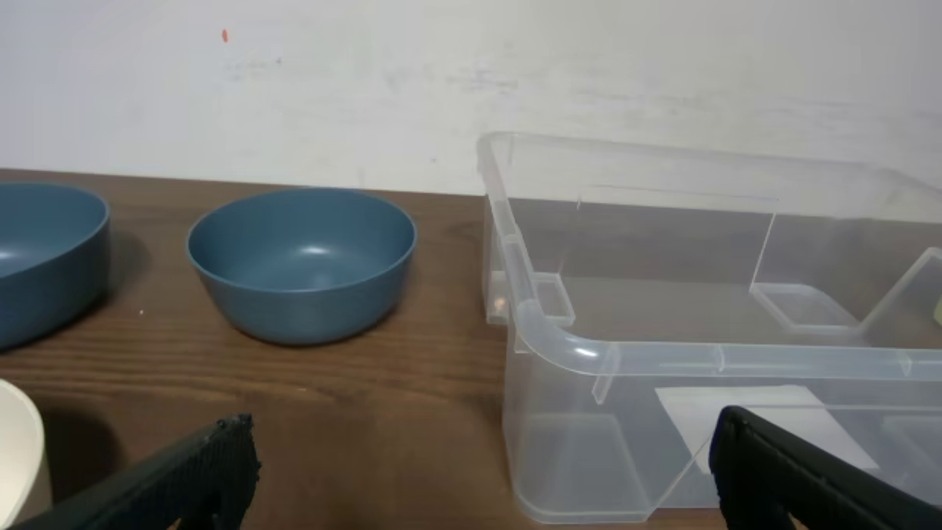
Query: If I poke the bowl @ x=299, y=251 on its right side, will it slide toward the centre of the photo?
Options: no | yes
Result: no
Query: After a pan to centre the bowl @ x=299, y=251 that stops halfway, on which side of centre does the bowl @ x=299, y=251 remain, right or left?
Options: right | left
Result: left
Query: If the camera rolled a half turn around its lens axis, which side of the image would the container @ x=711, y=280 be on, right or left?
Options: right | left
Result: left
